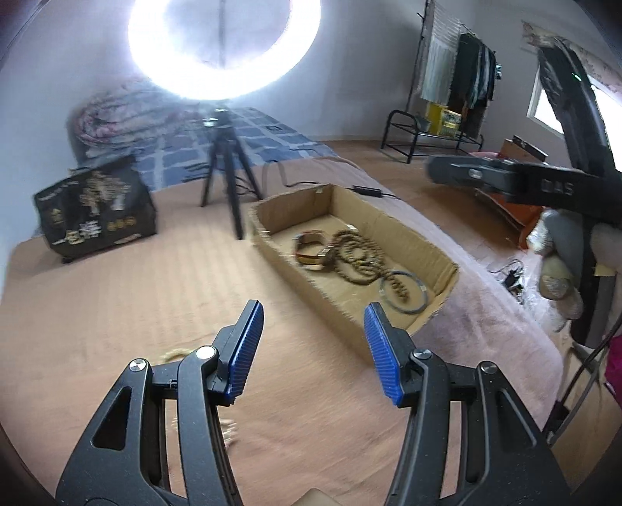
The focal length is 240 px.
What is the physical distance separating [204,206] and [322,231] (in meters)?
0.240

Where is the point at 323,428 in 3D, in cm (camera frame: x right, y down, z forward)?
(1.1, 17.3, 17.9)

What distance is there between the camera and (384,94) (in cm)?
178.7

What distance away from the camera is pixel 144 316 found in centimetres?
23.9

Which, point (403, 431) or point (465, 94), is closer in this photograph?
point (403, 431)

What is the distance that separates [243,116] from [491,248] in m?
1.491

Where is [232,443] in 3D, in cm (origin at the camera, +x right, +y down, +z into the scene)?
(-7.3, 18.1, 15.5)

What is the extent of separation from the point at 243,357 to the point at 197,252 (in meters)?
0.295

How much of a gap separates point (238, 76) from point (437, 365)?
0.364 meters

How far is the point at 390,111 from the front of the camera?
1.936 meters

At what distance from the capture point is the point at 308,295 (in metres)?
0.266

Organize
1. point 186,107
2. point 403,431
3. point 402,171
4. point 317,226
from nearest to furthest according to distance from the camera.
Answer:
1. point 403,431
2. point 317,226
3. point 186,107
4. point 402,171

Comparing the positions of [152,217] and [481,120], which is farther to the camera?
[481,120]

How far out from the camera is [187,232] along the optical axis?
366mm

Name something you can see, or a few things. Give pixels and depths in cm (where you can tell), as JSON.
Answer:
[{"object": "long brown bead necklace", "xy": [356, 253]}, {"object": "open cardboard box", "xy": [295, 272], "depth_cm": 25.6}, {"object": "thin metal ring bangle", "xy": [404, 292]}]

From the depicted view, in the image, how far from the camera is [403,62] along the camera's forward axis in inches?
63.68

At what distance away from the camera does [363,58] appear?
1470 millimetres

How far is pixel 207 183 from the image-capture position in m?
0.401
